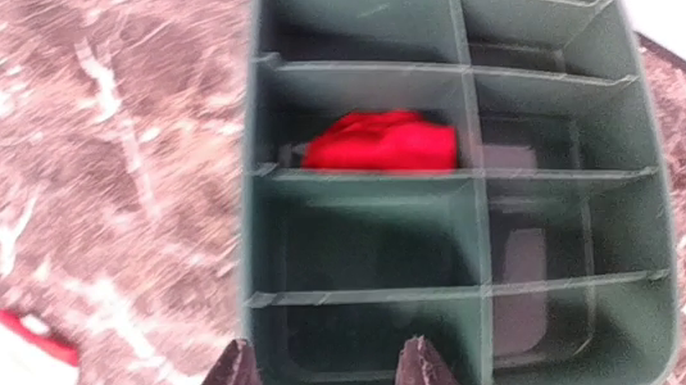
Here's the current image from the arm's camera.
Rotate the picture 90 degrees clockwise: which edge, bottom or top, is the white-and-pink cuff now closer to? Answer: top
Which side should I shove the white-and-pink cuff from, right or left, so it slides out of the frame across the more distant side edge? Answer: left
